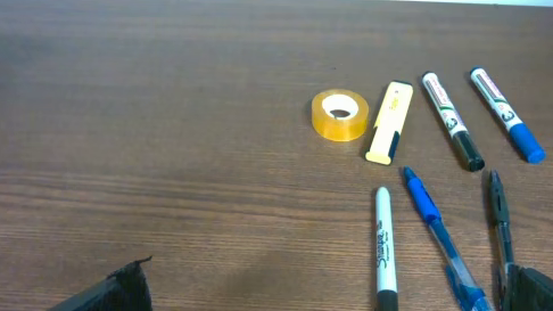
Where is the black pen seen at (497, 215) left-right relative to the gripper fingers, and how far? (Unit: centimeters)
Right 12.3 cm.
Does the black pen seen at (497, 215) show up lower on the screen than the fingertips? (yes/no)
No.
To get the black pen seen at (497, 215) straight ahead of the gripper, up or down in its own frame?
Down.
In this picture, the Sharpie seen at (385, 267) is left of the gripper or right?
Right.
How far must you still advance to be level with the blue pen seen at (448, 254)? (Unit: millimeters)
Roughly 129 mm.
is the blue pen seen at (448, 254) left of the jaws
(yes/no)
No.
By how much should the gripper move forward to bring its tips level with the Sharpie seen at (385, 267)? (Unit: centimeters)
Roughly 11.4 cm.
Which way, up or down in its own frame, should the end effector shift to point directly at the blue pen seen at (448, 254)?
Down.
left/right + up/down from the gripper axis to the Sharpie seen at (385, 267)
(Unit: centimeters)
Right 3.4 cm, down 9.7 cm.
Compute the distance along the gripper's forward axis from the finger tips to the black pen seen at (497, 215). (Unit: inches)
Roughly 6.2 in.
